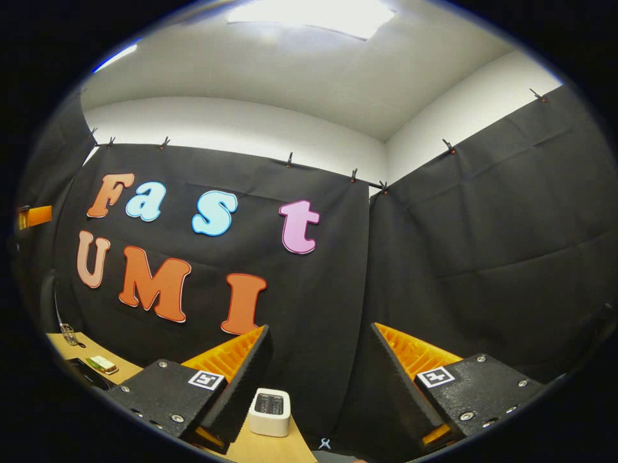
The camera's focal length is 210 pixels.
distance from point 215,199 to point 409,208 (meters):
0.894
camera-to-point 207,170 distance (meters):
0.905
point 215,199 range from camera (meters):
0.851
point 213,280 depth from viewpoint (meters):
0.745
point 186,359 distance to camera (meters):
0.621
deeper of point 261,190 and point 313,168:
point 313,168
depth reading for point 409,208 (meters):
0.889
